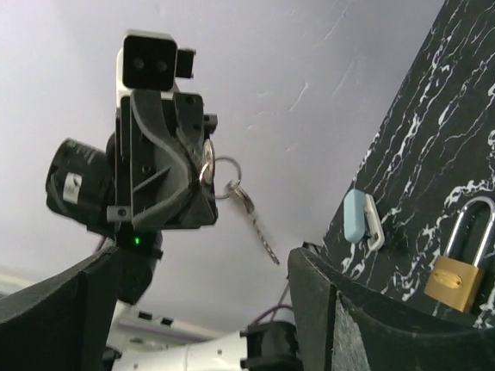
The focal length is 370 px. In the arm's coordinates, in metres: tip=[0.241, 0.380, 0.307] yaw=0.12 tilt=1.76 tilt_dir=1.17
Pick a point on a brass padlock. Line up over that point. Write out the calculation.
Brass padlock: at (456, 275)
Going straight down, the gripper lands: right of the image
Offset right in the image ~ -0.023 m
Offset up in the image ~ 0.189 m
Image right, in the arm's axes = (cos(yaw), sin(yaw)) = (cos(0.12), sin(0.12)) = (0.993, 0.120)
Image up, in the arm's axes = (-sin(yaw), cos(yaw)) = (-0.120, 0.993)
Move = offset right * image right + offset up * image up = -0.023 * (0.993, 0.120) + 0.189 * (-0.120, 0.993) = (-0.046, 0.185) m
New position = tip + move = (0.241, 0.380) + (-0.046, 0.185) = (0.195, 0.565) m
Length of the move = sqrt((-0.046)**2 + 0.185**2) = 0.191 m
Lined up before the move (within 0.02 m)? 0.191 >= 0.02, so no
